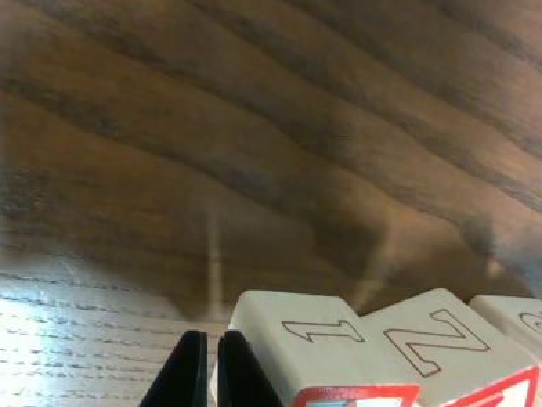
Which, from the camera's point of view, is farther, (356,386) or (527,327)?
(527,327)

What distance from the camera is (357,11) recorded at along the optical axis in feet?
0.290

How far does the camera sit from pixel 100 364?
98 mm

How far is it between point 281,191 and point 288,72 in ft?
0.083

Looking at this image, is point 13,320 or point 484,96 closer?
point 13,320

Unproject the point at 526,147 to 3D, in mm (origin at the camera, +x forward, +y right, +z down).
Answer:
(123, 64, -14)

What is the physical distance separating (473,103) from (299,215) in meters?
0.048

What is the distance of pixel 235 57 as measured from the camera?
82 millimetres

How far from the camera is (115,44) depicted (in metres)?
0.073

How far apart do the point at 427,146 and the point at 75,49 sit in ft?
0.262

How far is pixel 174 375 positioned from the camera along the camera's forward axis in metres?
0.071

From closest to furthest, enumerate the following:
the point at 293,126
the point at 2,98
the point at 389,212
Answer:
the point at 2,98
the point at 293,126
the point at 389,212

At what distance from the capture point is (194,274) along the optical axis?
0.323ft

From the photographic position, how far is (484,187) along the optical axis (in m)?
0.123

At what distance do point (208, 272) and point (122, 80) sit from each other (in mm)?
46

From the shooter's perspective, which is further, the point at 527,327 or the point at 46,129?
the point at 527,327

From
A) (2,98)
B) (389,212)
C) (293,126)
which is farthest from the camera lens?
(389,212)

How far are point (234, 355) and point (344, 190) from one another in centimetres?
4.6

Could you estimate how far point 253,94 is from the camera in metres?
0.087

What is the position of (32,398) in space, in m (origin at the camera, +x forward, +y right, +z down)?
(0.095, -0.053, 0.044)

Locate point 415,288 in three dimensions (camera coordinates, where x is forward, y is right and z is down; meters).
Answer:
(0.130, 0.039, 0.023)

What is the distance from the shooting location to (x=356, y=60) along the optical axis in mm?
93

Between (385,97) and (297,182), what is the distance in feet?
0.084
